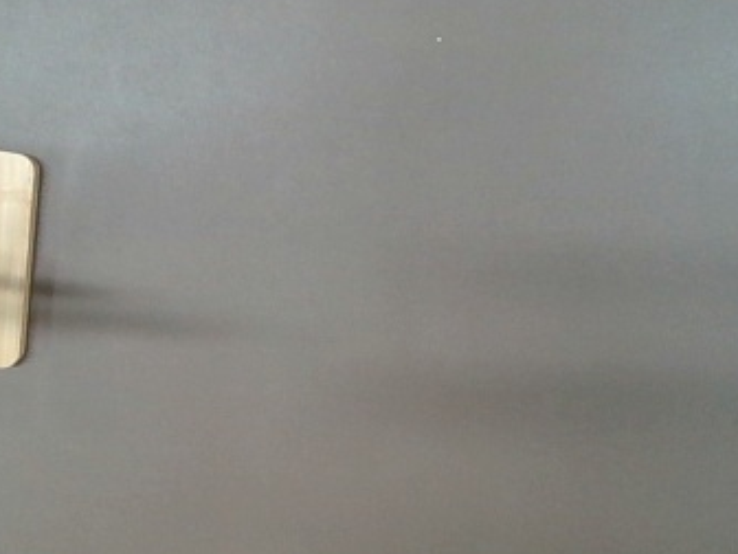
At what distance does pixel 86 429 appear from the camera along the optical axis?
2.079ft

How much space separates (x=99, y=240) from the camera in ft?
2.018

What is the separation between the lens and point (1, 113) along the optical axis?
1.968 feet

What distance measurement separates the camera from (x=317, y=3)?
599 mm

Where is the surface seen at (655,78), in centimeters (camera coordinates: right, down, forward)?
(19.9, -13.9, 61.5)

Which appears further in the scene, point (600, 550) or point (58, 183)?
point (600, 550)

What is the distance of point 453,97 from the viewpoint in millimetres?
611

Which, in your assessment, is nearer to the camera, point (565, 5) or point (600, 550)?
point (565, 5)

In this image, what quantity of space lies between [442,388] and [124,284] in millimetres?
249

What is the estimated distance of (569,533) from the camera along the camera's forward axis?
25.91 inches

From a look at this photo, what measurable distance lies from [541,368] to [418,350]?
0.092m

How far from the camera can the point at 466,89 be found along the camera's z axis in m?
0.610

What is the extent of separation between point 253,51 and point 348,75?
0.225ft

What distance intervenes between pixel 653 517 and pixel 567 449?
0.284 feet

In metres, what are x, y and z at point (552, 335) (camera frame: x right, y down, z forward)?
(0.134, 0.043, 0.637)

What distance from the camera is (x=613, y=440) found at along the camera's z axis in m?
0.649

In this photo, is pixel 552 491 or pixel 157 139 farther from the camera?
pixel 552 491

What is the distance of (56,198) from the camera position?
2.000 feet

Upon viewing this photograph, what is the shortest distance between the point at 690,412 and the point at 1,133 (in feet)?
1.797

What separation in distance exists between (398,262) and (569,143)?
0.483 ft

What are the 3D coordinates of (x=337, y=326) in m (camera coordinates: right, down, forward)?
(-0.024, 0.037, 0.630)
